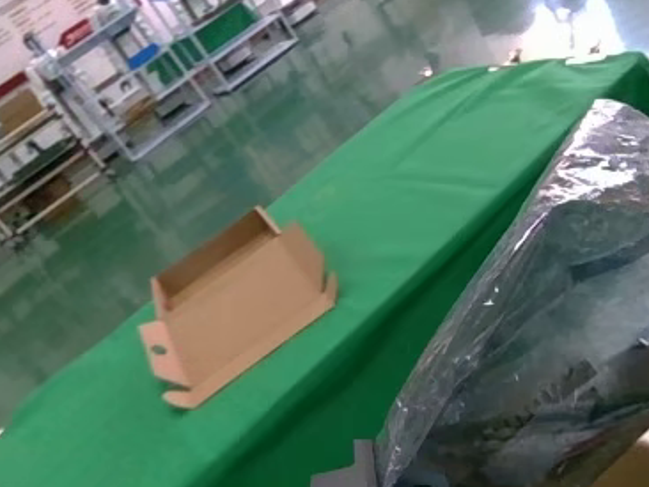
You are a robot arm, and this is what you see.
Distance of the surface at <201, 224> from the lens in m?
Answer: Roughly 4.30 m.
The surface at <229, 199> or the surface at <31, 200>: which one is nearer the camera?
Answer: The surface at <229, 199>.
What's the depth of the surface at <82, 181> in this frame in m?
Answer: Roughly 6.90 m.
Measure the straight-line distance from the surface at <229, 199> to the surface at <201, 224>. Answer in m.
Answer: Roughly 0.24 m.
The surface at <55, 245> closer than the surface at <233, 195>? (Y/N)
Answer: N.
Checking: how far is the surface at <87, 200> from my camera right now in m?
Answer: Roughly 6.62 m.
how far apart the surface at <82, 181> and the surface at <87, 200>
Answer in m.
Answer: Roughly 0.38 m.
